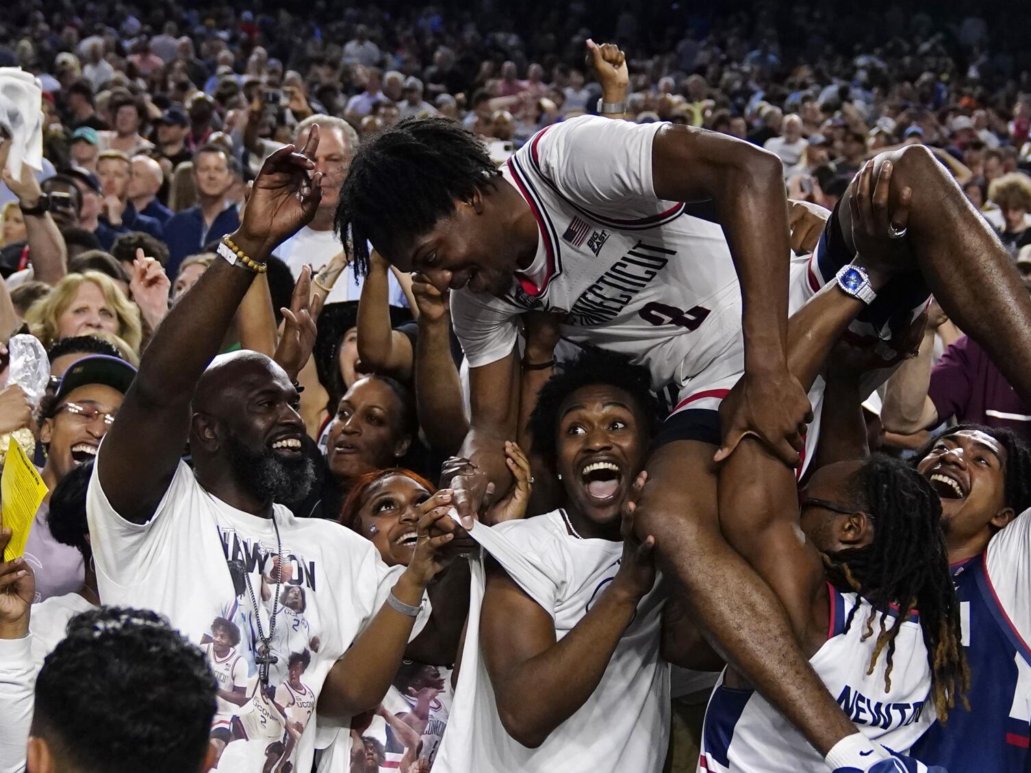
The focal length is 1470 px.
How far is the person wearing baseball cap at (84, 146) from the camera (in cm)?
920.3
